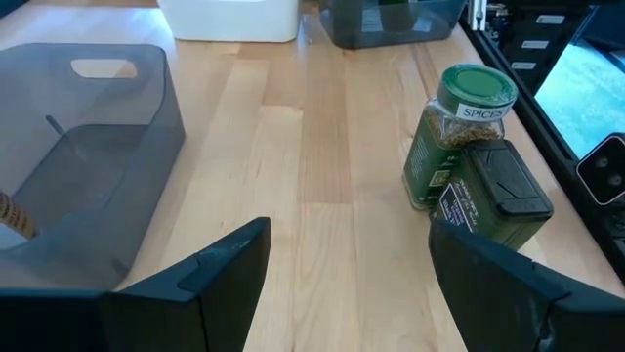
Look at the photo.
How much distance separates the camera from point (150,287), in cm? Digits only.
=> 6.3
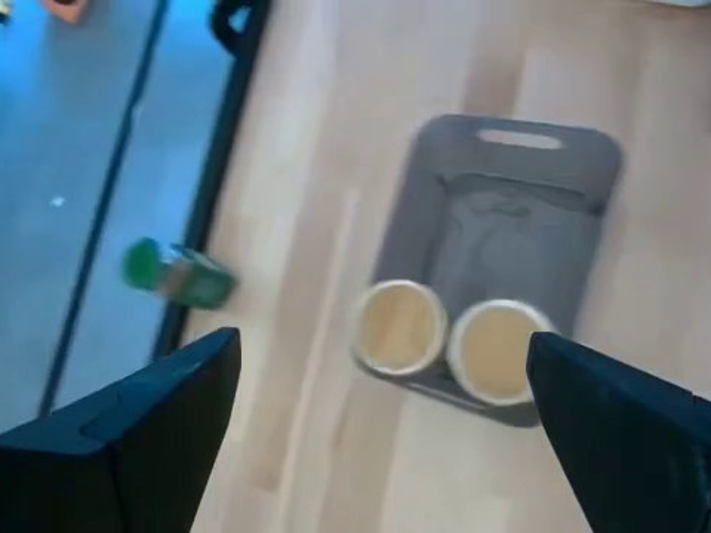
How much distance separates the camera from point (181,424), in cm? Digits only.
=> 7.3
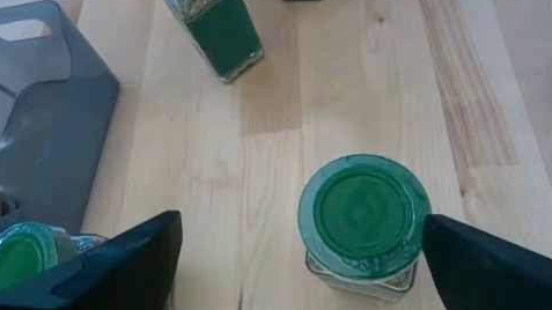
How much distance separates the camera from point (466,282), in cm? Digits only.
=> 8.6
